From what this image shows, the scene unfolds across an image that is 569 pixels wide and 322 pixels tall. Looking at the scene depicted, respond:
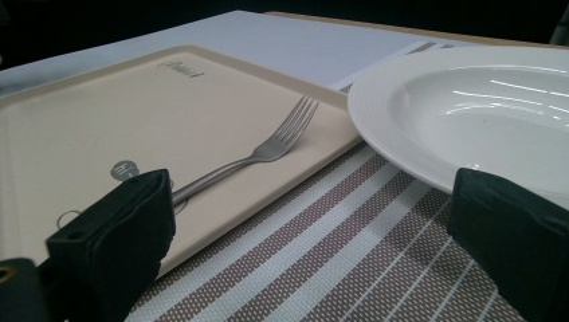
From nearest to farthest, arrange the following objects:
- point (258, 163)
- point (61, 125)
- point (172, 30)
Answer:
1. point (258, 163)
2. point (61, 125)
3. point (172, 30)

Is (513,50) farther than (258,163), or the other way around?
(513,50)

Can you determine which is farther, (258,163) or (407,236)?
(258,163)

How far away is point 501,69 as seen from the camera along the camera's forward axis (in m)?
0.237

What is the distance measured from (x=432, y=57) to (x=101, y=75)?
418 mm

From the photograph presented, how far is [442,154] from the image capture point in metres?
0.195

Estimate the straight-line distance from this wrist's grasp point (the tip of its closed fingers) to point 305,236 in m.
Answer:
0.059

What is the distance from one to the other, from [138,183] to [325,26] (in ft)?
1.698

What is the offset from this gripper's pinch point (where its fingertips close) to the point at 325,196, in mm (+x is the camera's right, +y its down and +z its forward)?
(17, 16, 71)

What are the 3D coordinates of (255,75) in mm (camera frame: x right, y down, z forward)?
(-33, -100, 343)

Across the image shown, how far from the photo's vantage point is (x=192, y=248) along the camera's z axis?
0.490 ft

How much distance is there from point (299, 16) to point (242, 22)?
13.2 centimetres

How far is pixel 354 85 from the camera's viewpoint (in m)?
0.221

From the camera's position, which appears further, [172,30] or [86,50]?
[172,30]

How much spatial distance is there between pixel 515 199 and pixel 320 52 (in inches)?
14.58

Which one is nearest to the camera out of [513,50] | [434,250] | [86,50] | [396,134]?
[434,250]

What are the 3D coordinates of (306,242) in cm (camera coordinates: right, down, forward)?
(1.2, 4.4, 15.7)

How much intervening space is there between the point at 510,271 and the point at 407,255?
3.17 inches

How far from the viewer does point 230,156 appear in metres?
0.223

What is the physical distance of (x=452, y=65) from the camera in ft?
0.811

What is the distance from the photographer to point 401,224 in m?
0.160

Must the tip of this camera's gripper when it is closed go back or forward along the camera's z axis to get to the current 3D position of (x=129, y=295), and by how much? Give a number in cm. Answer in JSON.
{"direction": "back", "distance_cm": 4.7}

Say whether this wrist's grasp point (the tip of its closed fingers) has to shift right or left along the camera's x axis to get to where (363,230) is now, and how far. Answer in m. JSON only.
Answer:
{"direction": "right", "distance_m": 0.034}

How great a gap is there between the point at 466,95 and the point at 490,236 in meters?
0.208

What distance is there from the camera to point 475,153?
0.634 ft

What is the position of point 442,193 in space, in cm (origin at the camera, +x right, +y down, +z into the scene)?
(9.5, 2.0, 17.4)

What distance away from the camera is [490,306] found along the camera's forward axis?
12.1cm
